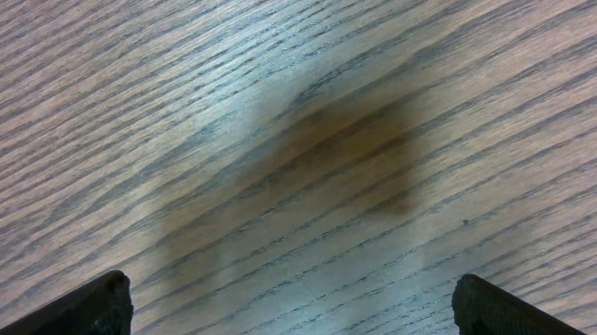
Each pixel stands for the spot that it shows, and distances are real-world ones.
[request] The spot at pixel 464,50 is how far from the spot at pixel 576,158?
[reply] about 5.7 cm
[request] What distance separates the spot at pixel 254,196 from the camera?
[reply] about 12.3 cm
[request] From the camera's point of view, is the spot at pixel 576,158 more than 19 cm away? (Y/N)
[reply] N
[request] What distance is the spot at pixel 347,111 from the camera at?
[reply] about 11.6 cm
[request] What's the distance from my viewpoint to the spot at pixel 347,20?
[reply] about 11.0 cm
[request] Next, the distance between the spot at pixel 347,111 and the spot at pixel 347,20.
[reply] about 3.1 cm
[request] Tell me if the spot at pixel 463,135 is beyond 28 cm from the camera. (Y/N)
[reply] N
